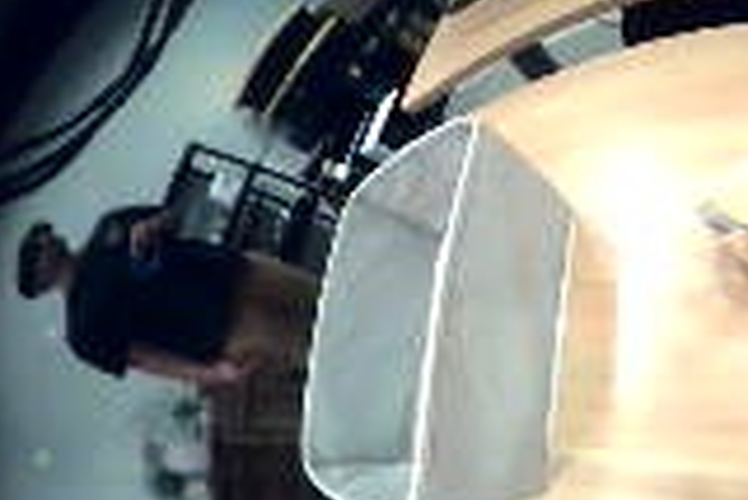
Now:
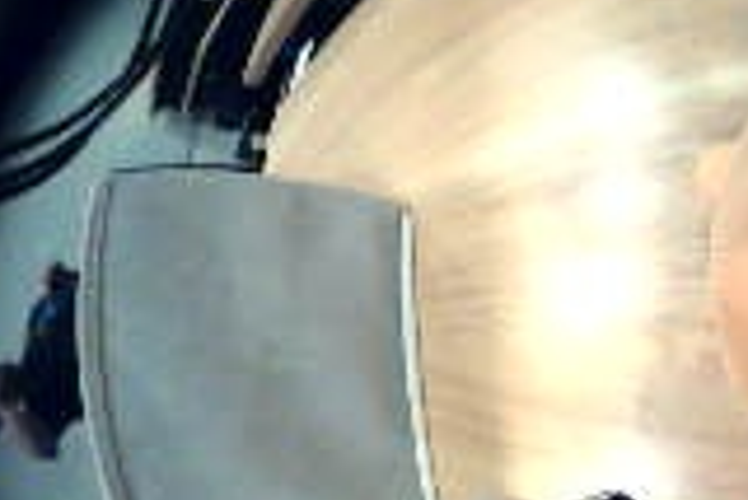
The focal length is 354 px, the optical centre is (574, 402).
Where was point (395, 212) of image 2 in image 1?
[570, 210]
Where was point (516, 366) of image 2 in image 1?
[630, 275]
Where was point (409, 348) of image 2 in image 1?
[566, 271]
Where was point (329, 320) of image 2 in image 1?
[546, 239]
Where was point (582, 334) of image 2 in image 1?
[662, 259]
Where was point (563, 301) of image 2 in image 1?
[655, 248]
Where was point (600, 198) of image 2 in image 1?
[672, 215]
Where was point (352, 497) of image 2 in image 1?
[534, 321]
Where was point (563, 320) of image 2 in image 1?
[654, 255]
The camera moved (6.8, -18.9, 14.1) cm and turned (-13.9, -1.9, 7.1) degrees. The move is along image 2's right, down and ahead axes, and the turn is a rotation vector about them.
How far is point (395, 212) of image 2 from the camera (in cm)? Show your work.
Match in image 1: (570, 210)
Lens distortion: too large to triangulate
Estimated depth: about 15.5 cm
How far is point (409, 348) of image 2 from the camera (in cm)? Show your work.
Match in image 1: (566, 271)
Lens distortion: too large to triangulate
Estimated depth: about 17.4 cm
